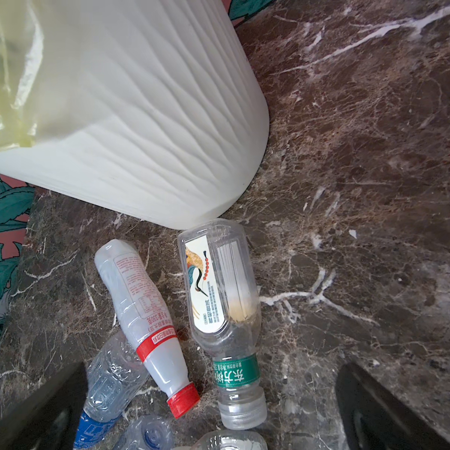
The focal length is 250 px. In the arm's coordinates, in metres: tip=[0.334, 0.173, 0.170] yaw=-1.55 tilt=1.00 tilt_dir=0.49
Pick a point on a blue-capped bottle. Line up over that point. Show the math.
Blue-capped bottle: pixel (119, 375)
Where the gripper would land: (316, 357)
Offset right in the image ≈ -0.184 m
Offset up in the image ≈ -0.021 m
Image right, in the arm's axes = (cos(yaw), sin(yaw)) = (cos(-1.55), sin(-1.55)) = (0.021, -1.000)
Image up, in the arm's axes = (-sin(yaw), cos(yaw)) = (1.000, 0.021)
Move = offset right × image right + offset up × image up = -0.184 × (0.021, -1.000) + (-0.021) × (1.000, 0.021) = (-0.025, 0.184) m
New position = tip + move = (0.334, 0.173) + (-0.025, 0.184) = (0.309, 0.357) m
Length of the move = √((-0.025)² + 0.184²) = 0.186 m
Lined up already (within 0.02 m)? 0.186 ≥ 0.02, so no
